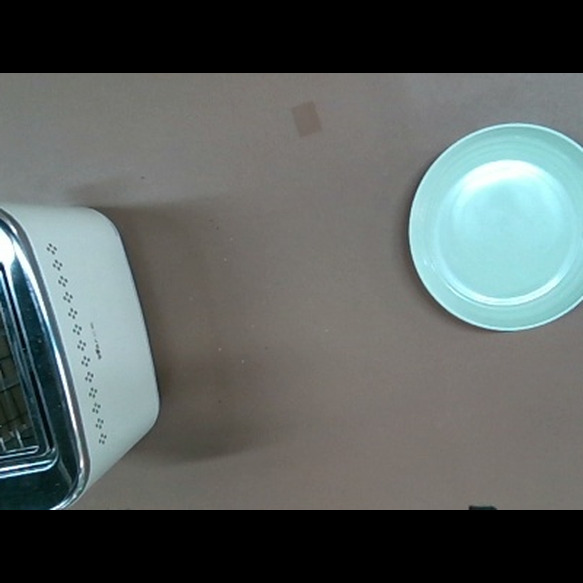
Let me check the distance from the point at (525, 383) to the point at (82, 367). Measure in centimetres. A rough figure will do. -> 43
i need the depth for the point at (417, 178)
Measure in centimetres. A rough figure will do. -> 56
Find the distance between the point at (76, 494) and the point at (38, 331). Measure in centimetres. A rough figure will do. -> 13
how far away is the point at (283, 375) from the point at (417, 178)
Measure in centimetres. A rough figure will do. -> 25
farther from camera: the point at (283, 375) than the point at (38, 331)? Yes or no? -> yes
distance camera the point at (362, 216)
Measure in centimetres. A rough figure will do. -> 57
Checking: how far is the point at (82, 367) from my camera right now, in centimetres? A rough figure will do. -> 46
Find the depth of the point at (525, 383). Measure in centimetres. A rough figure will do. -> 57
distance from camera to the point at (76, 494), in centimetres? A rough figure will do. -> 44
